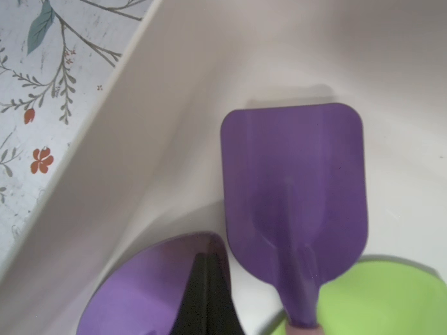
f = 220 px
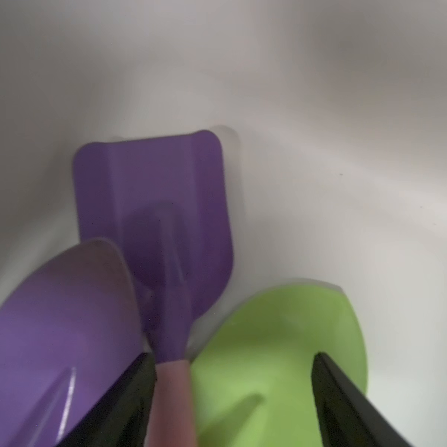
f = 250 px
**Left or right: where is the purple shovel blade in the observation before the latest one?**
right

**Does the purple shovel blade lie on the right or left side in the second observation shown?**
left

